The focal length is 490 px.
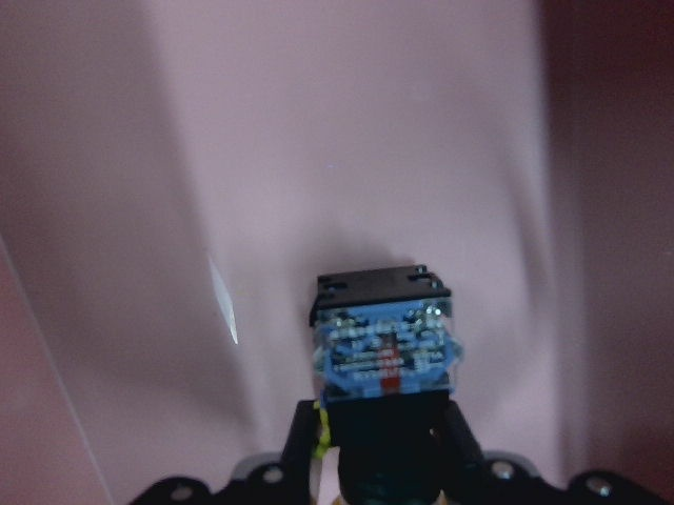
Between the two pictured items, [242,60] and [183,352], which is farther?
[183,352]

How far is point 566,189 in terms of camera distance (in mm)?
140

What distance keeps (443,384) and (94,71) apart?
12.1 centimetres

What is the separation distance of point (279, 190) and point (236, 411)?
73 mm

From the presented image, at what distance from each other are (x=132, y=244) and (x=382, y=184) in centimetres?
7.3

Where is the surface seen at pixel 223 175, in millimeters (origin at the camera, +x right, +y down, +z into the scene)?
(-32, -22, 135)

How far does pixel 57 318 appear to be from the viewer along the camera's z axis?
0.474 ft

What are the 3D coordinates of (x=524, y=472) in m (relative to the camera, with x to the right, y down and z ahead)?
(0.043, 0.050, 0.112)

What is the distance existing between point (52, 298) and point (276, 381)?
0.07m

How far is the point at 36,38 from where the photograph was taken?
0.12 meters

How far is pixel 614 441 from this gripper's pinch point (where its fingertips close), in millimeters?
84

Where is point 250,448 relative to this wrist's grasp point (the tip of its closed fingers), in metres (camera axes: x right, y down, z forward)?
(-0.041, 0.007, 0.001)

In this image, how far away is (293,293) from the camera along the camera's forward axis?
0.479ft

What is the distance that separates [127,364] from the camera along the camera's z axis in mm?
150

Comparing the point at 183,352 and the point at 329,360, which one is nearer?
the point at 329,360

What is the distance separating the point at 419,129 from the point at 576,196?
0.05 m

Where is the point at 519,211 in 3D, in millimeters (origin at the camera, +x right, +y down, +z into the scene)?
(53, -12, 142)

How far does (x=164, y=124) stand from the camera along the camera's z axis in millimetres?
130

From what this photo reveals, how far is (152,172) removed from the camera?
0.13 meters

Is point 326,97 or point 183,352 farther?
point 183,352

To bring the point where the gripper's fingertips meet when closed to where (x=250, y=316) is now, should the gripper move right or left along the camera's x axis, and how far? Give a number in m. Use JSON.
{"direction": "left", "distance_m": 0.039}

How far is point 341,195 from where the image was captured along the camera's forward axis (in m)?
0.14

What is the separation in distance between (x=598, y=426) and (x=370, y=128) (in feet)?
0.42

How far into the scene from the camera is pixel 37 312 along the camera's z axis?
144 mm
